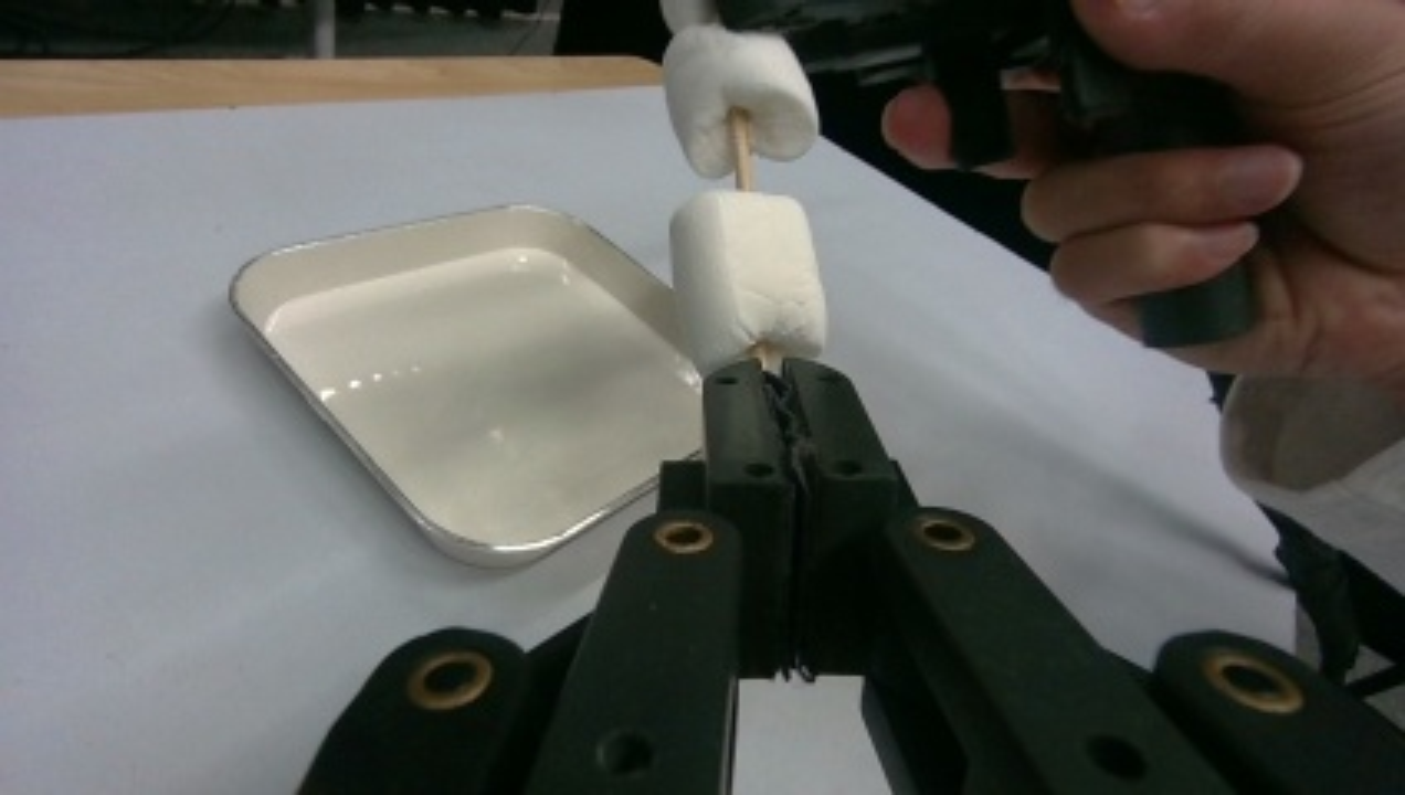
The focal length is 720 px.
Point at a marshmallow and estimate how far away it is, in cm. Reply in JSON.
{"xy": [730, 71], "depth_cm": 14.9}
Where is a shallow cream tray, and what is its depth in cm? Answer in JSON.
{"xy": [472, 332], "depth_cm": 27.6}
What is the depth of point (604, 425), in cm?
26.3
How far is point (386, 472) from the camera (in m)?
0.20
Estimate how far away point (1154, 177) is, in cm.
16.3
